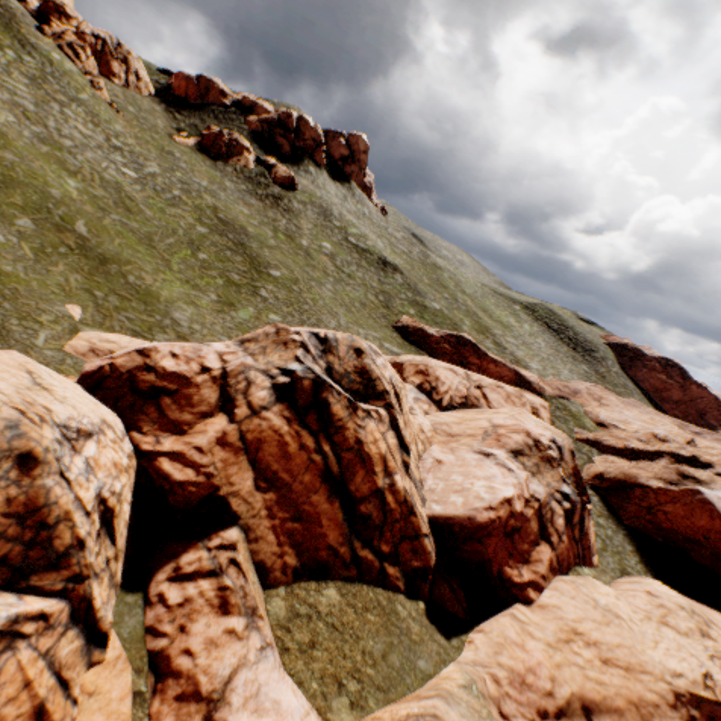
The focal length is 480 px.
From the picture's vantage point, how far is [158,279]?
3120cm

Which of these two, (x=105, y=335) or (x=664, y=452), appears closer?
(x=105, y=335)

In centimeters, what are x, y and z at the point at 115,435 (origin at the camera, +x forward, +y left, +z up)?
(1647, 848, -261)

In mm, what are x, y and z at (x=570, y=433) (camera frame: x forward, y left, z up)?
(47768, -20557, -7301)

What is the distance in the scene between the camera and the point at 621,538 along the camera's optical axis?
120 ft

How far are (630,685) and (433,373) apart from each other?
21.9m

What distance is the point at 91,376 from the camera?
18.0 m

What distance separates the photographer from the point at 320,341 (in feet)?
80.3

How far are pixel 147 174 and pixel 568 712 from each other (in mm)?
47919

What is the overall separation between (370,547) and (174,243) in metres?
27.6

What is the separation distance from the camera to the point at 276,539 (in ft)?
61.1

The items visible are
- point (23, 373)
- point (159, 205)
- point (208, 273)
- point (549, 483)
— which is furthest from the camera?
point (159, 205)

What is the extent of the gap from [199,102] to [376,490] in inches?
2490

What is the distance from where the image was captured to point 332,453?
2082 cm

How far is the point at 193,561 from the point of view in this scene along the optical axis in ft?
53.6

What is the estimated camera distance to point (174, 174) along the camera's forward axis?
47.2 metres

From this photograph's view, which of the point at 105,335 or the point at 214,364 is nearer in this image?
the point at 214,364

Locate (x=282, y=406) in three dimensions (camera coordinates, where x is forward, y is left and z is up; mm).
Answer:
(20395, 3329, -1988)

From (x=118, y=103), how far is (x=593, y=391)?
207 ft

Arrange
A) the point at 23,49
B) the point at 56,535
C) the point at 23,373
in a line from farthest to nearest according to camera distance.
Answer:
1. the point at 23,49
2. the point at 23,373
3. the point at 56,535

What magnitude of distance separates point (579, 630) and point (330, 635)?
489 inches

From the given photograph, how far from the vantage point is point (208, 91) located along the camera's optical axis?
65836mm
